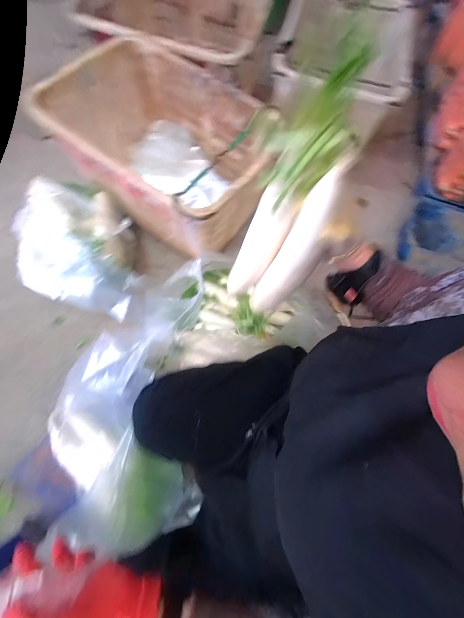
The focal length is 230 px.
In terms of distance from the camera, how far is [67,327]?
0.809 metres

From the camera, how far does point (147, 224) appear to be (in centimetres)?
85.7

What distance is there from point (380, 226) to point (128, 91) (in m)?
1.153

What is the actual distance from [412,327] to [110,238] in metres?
0.746

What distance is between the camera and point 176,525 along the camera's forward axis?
617mm

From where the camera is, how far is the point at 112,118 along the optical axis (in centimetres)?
84.1

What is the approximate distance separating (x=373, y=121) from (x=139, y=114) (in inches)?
36.16

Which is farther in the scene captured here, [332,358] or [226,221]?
[226,221]

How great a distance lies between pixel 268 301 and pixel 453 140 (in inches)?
46.52

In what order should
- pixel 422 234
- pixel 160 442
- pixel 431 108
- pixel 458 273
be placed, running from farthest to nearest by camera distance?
pixel 431 108
pixel 422 234
pixel 160 442
pixel 458 273

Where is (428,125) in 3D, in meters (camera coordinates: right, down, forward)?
(0.935, -0.874, 1.104)

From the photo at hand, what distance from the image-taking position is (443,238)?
885 millimetres

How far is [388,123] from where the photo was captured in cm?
133.1

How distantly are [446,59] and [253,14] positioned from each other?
960mm

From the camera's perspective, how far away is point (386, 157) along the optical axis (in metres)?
1.212

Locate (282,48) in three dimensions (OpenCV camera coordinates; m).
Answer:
(0.162, -0.836, 0.746)

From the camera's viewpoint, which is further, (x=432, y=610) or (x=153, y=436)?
(x=153, y=436)

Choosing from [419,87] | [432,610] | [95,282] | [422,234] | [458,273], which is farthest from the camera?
[419,87]

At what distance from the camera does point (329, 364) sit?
0.958 feet

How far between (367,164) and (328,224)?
1239 mm

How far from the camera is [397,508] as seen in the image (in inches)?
6.34

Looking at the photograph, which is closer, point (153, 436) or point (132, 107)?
point (153, 436)

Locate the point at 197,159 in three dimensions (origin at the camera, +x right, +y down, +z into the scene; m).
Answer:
(-0.141, -0.615, 0.953)
